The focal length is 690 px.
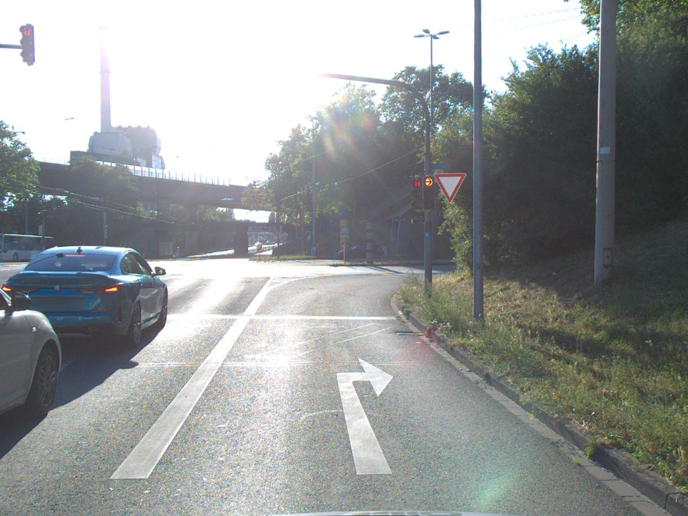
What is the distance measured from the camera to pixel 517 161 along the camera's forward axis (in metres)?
19.0

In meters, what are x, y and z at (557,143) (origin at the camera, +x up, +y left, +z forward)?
(2.85, -5.58, 17.91)

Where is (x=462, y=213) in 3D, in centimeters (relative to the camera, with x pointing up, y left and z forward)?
(131, -368, 2150)

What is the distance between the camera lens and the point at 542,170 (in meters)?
18.4

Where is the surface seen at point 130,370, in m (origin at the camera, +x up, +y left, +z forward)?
(-1.32, 2.63, 8.67)

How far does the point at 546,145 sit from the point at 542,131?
16.0 inches

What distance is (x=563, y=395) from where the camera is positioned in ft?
21.2

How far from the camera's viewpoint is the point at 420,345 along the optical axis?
10.8 m

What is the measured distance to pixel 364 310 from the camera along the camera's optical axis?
16567 mm

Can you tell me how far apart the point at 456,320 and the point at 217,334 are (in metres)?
4.06

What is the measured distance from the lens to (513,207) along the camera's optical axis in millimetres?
19281

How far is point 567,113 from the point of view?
18.3m

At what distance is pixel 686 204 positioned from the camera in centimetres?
1649

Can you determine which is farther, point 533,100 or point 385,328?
point 533,100

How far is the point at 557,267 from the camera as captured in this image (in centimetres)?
1596

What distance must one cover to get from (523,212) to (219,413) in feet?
46.0

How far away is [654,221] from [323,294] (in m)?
9.52

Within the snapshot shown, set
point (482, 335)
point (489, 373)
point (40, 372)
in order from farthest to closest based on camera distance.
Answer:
point (482, 335) > point (489, 373) > point (40, 372)

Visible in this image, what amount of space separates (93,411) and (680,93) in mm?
15492

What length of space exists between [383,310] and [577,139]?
6682 mm

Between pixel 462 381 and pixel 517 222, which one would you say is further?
pixel 517 222

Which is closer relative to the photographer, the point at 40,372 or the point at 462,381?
the point at 40,372

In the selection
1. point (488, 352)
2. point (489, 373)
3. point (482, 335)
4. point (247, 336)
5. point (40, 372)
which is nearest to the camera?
point (40, 372)
